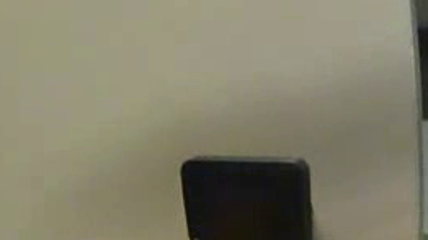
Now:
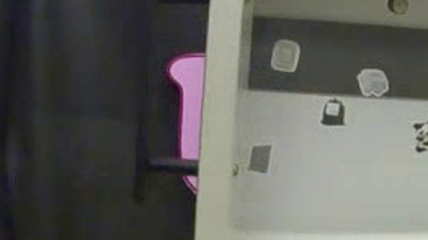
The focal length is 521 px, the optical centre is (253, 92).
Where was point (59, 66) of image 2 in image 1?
out of view
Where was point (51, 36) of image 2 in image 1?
out of view
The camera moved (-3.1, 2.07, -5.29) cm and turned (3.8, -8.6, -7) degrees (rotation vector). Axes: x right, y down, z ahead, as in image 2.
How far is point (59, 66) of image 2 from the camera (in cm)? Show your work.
Match in image 1: out of view, so can't triangulate
Depth by eye ~ 21.5 cm
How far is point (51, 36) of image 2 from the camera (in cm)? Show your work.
Match in image 1: out of view, so can't triangulate
Depth by eye ~ 21.5 cm
